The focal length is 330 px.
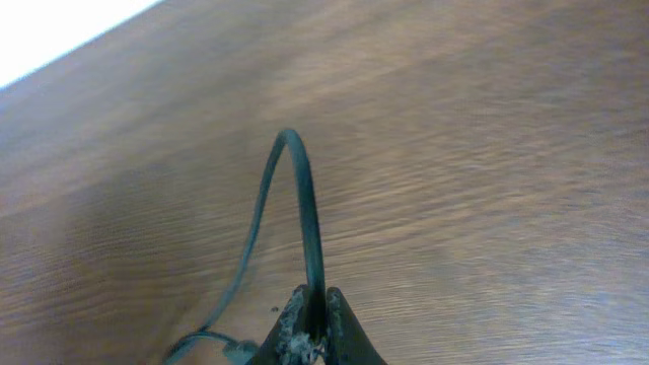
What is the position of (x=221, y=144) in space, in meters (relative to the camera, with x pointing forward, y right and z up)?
(0.235, -0.071, 0.027)

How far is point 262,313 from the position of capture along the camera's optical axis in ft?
0.658

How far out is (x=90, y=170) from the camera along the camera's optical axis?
27.9 centimetres

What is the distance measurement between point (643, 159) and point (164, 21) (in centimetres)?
33.7

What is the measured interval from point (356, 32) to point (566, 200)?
15.4cm

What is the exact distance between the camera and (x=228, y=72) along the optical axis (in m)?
0.246

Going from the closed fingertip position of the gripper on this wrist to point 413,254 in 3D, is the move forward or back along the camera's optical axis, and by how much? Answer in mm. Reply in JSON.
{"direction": "forward", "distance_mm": 82}

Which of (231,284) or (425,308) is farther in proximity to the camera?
(231,284)

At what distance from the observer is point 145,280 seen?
23.7 centimetres

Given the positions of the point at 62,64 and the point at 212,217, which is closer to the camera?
the point at 212,217

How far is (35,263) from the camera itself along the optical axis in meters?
0.281

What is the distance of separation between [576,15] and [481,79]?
5.5cm

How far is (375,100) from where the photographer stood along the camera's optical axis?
201mm

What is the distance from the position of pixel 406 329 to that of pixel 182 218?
0.544 feet

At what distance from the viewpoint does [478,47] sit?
18.5cm

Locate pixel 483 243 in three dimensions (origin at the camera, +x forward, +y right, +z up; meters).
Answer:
(0.166, 0.082, -0.032)

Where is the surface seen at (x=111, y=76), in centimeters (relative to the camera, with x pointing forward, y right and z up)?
(29.3, -18.9, 9.4)

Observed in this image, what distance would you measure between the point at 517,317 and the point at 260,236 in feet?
0.482

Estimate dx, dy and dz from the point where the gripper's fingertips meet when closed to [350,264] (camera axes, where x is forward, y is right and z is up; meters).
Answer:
(0.093, 0.017, -0.012)

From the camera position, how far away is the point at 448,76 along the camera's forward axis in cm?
18.8

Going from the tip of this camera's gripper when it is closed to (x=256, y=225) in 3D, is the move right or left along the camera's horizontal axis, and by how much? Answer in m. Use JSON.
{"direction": "left", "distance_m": 0.042}

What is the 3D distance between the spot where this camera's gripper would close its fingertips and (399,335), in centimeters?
9.8

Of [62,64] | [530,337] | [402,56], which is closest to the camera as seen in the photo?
[530,337]

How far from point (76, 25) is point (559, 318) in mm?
423

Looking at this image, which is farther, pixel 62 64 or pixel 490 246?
pixel 62 64

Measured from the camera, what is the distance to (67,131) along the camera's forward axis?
0.300 meters

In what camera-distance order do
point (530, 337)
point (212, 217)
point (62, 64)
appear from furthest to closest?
point (62, 64), point (212, 217), point (530, 337)
